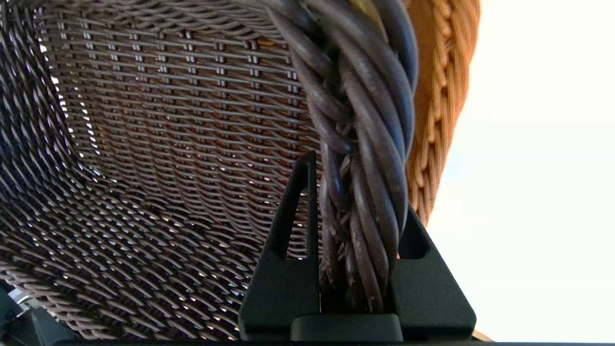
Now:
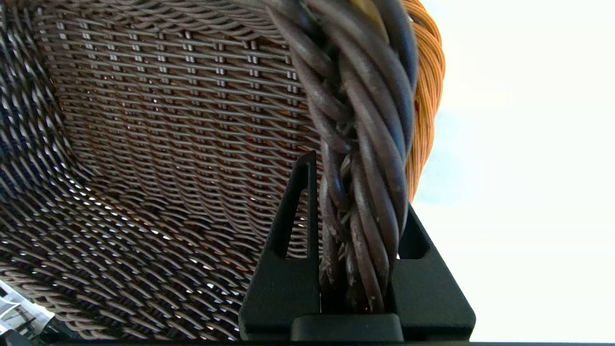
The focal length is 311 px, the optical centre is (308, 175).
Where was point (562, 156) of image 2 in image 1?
[585, 122]
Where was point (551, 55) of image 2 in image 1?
[578, 17]
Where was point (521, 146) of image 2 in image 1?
[542, 113]
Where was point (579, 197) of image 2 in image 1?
[601, 164]
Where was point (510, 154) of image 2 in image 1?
[532, 121]
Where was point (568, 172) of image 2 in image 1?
[591, 138]
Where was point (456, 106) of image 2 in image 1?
[478, 75]
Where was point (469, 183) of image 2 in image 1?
[488, 153]
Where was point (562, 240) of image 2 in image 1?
[582, 208]
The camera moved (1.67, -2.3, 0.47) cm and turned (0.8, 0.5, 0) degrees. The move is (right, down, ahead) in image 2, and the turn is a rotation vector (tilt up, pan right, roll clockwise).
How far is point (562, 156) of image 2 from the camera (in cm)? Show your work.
Same point in image 1: (585, 122)
Lens distortion: small
Without the rotation = (585, 122) rotated by (-0.8, -0.5, 0) degrees = (580, 127)
Shift in y = 127 - 156 = -29 px
Pixels from centre = 127 - 175 = -48 px
Depth = (focal length × move down - pixels from centre × move ahead) / shift = (311 × (-2.3) - (-48) × 0.47) / (-29) = (-715.3 - (-22.56)) / (-29) = -692.74 / (-29) = 23.9 cm
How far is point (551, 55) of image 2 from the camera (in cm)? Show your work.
Same point in image 1: (578, 17)
Lens distortion: small
Without the rotation = (578, 17) rotated by (-0.8, -0.5, 0) degrees = (571, 24)
Shift in y = 24 - 55 = -31 px
Pixels from centre = 24 - 175 = -151 px
Depth = (focal length × move down - pixels from centre × move ahead) / shift = (311 × (-2.3) - (-151) × 0.47) / (-31) = (-715.3 - (-70.97)) / (-31) = -644.33 / (-31) = 20.8 cm
